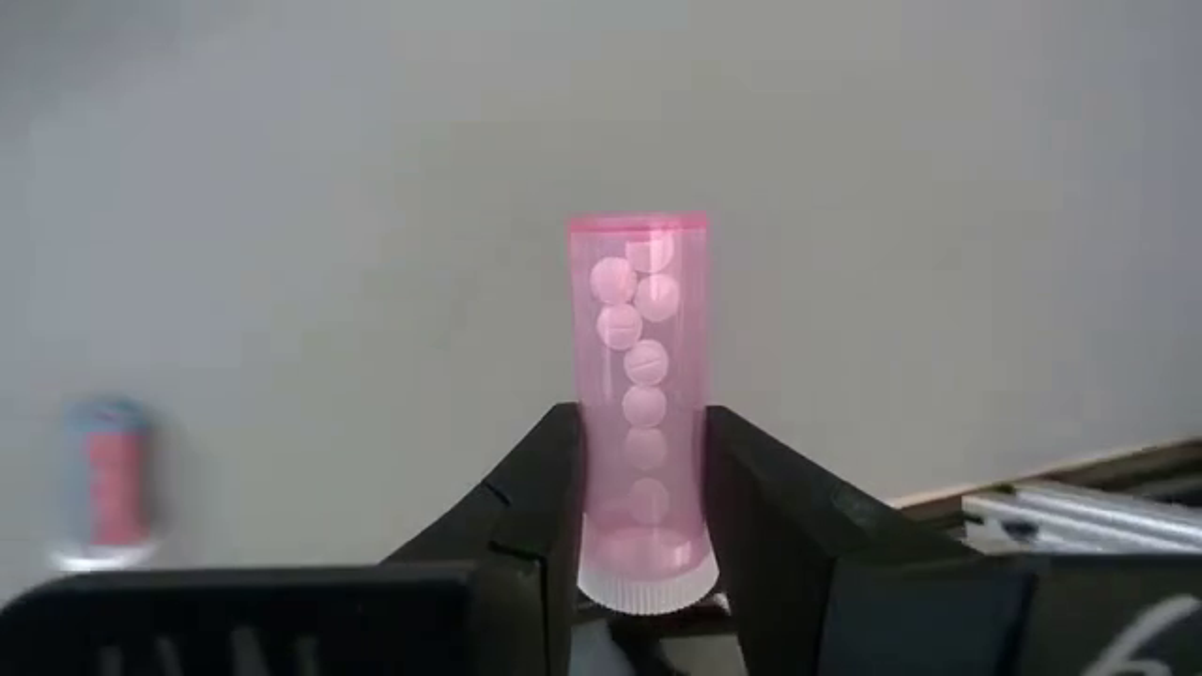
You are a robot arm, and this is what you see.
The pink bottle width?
1.9 cm
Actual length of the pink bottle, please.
6.3 cm
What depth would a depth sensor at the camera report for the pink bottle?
9.3 cm
